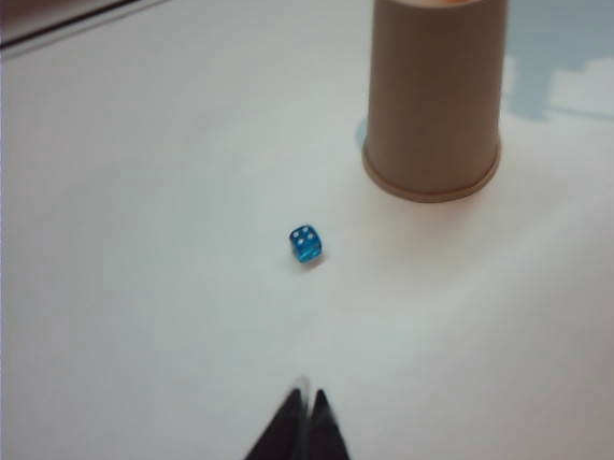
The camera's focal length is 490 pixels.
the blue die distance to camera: 21.8 centimetres
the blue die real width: 1.3 centimetres
